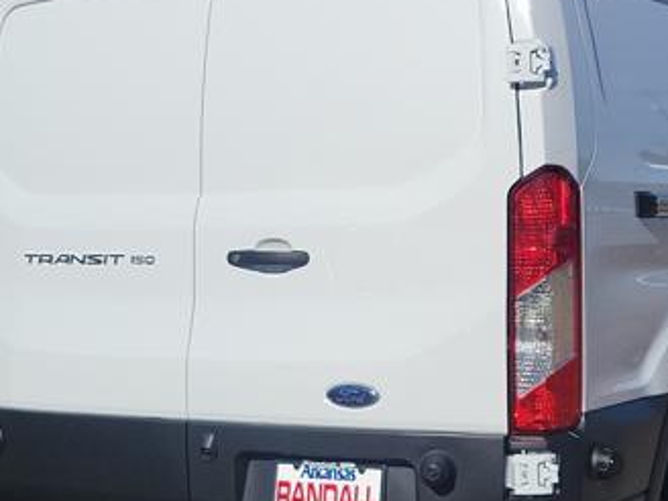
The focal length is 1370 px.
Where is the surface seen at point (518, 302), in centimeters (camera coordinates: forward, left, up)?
(354, -48, -14)

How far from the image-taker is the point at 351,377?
3.72 meters

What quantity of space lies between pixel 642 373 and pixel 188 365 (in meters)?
1.31

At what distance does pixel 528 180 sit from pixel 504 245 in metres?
0.18

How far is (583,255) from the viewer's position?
3.60 meters

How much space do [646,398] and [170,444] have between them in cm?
138

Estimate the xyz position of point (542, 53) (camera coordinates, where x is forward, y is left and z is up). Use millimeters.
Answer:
(3541, -545, 514)

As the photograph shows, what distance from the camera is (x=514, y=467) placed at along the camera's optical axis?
11.6ft

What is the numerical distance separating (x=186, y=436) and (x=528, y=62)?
1.44 metres

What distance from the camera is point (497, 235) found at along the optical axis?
355 cm

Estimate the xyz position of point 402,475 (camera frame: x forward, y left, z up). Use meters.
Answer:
(3.67, -0.18, -0.60)

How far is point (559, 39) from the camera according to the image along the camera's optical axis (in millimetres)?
3629

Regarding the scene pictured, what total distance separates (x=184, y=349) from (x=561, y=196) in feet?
3.90

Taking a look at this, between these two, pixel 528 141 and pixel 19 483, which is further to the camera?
pixel 19 483

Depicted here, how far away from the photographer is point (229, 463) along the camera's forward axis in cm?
389

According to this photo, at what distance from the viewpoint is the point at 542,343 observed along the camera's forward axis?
139 inches

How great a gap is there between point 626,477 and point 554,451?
1.25ft

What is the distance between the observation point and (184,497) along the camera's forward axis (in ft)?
13.0

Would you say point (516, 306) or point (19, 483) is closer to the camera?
point (516, 306)

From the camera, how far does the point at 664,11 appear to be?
14.5 ft
